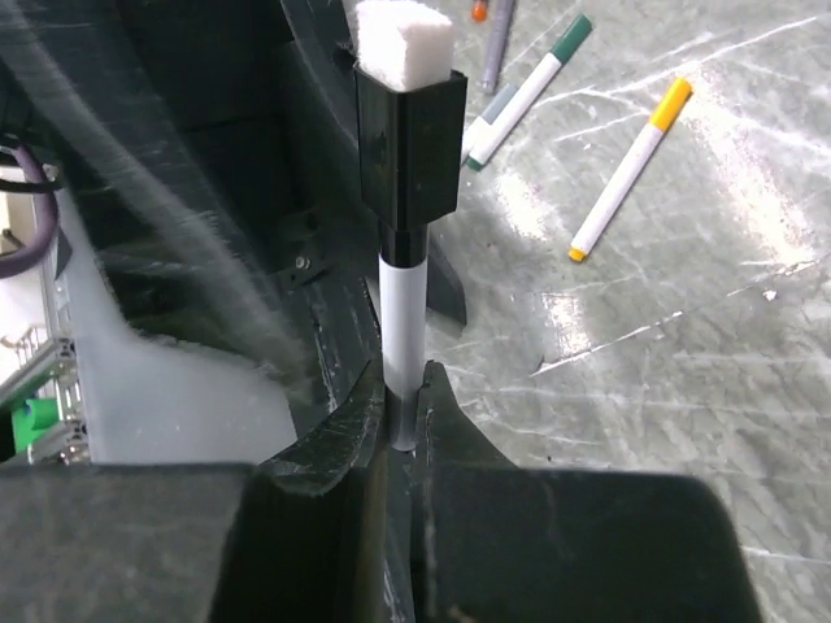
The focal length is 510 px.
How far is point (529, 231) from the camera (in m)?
0.358
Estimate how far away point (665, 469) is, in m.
0.301
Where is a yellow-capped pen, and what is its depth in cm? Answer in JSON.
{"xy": [636, 158], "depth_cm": 31.9}
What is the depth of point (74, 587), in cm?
3.0
